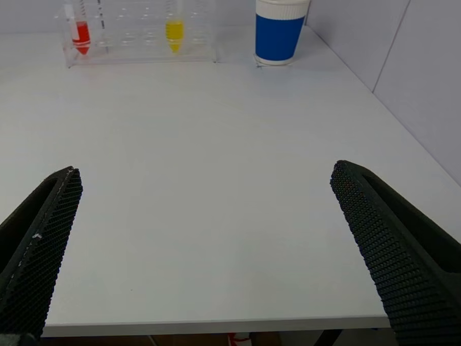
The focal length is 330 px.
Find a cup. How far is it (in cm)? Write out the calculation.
Location: (286, 18)
Edge pixels: (256, 32), (300, 32)
Apparent size = 300 - 256 = 44 px
Real size ≈ 6.2 cm
Distance = focal length * real size / apparent size = 330 * 6.2 / 44 = 46.5 cm
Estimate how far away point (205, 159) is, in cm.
33.6
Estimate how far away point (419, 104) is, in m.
0.35
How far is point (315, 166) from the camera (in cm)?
32.5
